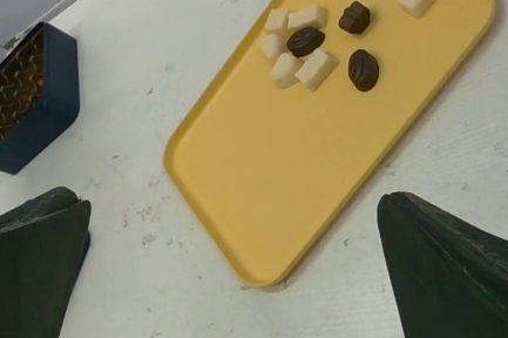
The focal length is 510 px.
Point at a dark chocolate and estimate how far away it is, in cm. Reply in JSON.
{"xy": [363, 66], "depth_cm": 42.1}
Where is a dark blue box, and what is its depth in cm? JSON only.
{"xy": [31, 102], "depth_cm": 74.1}
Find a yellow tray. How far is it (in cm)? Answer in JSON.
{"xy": [273, 151], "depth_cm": 46.9}
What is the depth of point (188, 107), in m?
0.579
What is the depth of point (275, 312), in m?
0.409
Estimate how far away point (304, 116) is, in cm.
46.0
